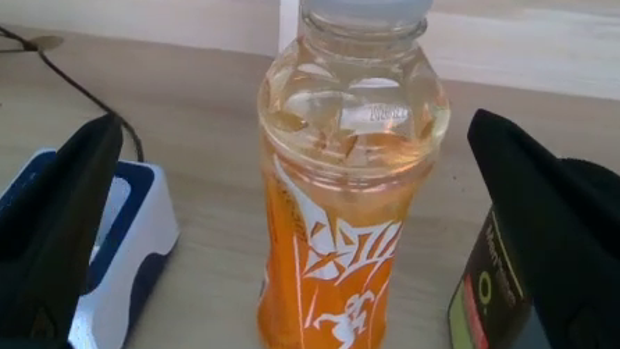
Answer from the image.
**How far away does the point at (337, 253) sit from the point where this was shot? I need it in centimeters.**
That's 17.3 centimeters.

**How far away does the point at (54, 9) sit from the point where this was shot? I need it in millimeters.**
That's 537 millimeters.

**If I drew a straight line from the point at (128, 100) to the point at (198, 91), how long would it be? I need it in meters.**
approx 0.071 meters

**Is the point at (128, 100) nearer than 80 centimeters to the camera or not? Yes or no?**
yes

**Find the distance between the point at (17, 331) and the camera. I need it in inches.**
2.6 inches, roughly.

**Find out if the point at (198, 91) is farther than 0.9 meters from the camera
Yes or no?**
no

